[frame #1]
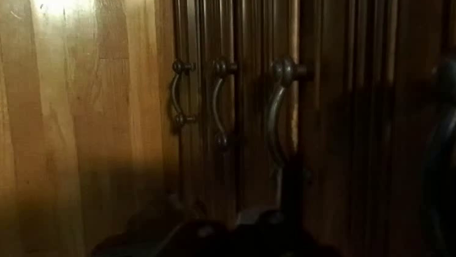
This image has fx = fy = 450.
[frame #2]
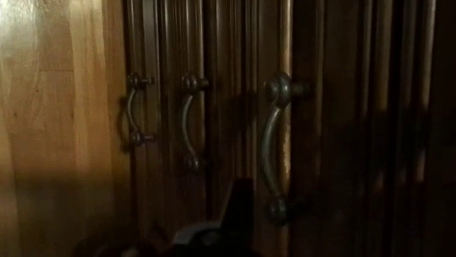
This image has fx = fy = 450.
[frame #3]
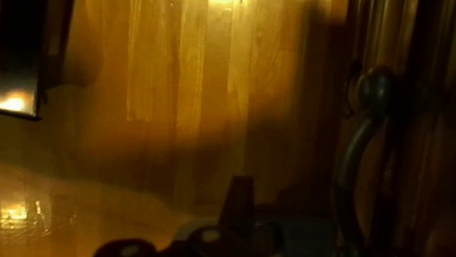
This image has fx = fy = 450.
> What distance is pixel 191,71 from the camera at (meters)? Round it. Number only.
0.96
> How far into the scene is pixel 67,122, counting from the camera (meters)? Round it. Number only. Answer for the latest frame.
0.98
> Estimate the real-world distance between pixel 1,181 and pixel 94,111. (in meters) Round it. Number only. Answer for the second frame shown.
0.18
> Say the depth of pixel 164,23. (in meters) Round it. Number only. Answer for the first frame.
0.89
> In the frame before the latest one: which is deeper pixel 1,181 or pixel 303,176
pixel 1,181
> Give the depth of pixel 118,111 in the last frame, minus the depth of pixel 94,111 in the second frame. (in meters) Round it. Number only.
0.14
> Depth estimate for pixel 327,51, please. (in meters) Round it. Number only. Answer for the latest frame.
0.95
